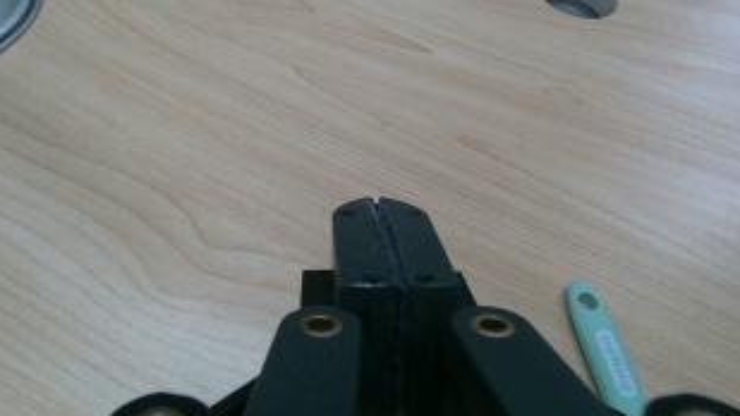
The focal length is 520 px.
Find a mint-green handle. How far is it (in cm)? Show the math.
Location: (619, 388)
Opposite edges: (587, 359), (623, 344)
Size in the image = √((623 - 587)² + (359 - 344)²) = 39 px
Real size ≈ 1.4 cm
Distance from the camera = focal length · real size / size in the image = 520 · 1.4 / 39 = 18.7 cm
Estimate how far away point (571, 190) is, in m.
0.23
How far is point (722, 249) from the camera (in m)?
0.22
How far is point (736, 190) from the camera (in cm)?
24.1
